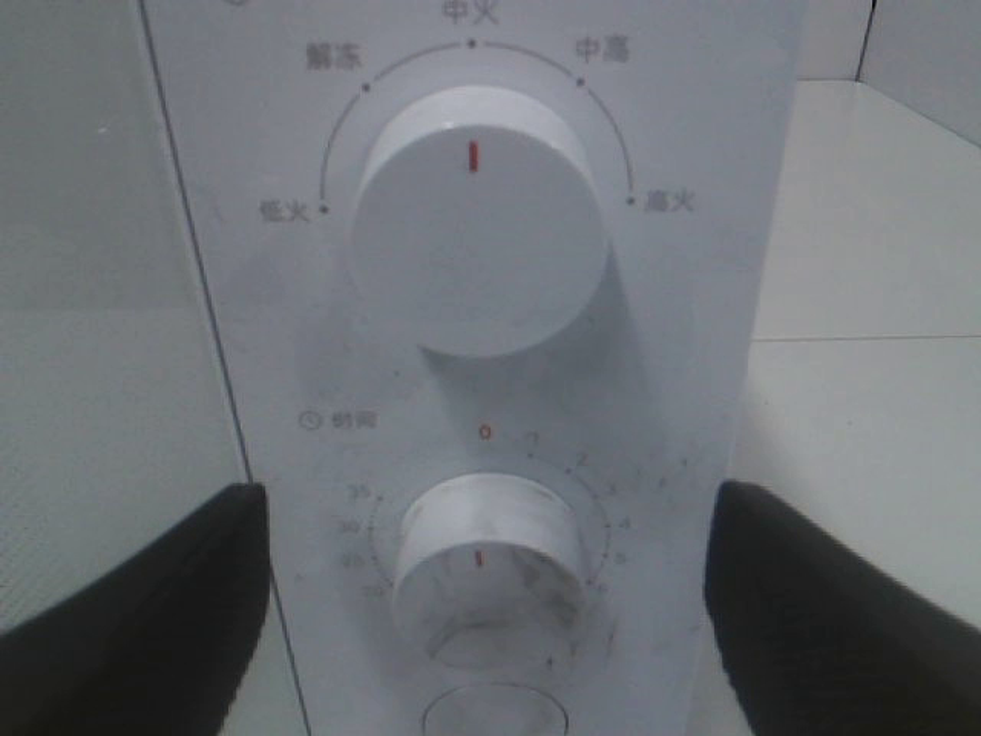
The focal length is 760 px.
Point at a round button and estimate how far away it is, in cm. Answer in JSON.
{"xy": [479, 241], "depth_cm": 10.8}
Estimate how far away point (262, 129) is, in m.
0.116
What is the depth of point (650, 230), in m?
0.125
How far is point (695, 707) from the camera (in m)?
0.246
